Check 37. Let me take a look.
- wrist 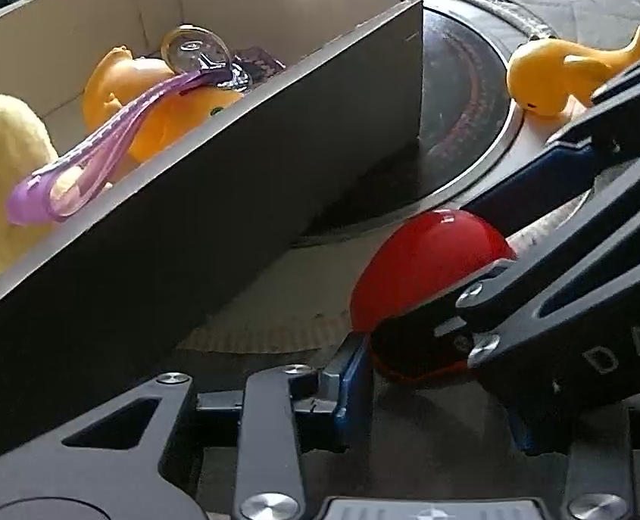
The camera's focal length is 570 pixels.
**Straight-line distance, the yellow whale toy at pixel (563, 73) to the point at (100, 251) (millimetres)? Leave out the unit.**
211

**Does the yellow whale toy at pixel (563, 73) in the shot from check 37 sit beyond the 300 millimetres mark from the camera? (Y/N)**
N

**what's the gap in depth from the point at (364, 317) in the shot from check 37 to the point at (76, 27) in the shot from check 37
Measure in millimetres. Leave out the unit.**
109

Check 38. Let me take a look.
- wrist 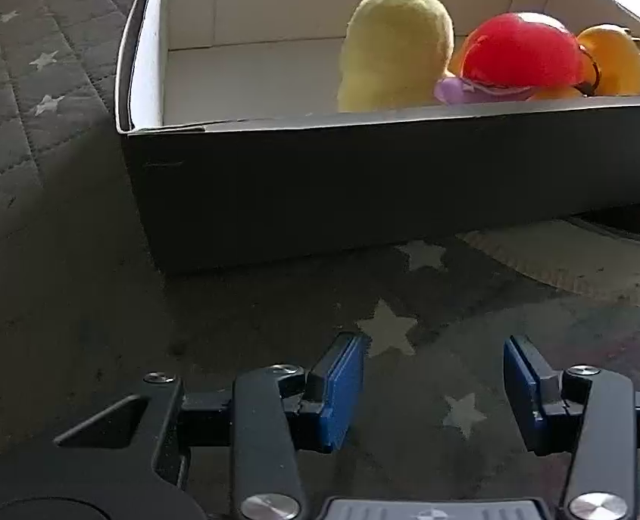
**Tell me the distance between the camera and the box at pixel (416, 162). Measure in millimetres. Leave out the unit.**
204

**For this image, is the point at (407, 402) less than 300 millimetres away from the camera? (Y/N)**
Y

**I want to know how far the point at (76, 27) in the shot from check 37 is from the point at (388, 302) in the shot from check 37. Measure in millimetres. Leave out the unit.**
245

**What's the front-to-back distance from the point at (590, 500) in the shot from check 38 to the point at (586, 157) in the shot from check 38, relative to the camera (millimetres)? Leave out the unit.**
164

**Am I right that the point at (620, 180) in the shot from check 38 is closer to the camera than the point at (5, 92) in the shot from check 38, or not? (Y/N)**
Y

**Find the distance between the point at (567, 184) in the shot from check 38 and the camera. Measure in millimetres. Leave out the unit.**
237

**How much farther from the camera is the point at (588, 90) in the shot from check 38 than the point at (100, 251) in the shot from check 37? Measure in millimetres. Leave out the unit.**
105

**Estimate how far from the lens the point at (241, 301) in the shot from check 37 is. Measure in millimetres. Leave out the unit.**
205

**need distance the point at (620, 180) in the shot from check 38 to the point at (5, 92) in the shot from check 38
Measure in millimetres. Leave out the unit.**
393

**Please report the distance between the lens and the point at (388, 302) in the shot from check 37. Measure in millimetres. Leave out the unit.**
167

